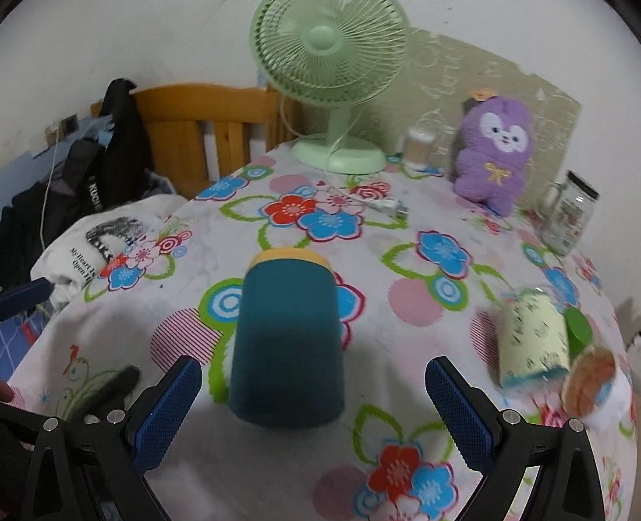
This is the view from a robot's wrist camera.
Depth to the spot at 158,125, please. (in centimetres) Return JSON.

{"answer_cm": 65.5}

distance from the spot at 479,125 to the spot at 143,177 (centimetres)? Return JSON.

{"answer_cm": 92.7}

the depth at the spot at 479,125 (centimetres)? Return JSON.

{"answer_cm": 35.9}

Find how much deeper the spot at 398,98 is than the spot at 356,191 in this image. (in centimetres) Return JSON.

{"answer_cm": 7.2}

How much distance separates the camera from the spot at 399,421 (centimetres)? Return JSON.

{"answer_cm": 15.3}

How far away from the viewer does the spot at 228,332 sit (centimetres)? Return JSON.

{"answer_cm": 19.4}

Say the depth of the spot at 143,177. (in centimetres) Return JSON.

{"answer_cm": 72.6}

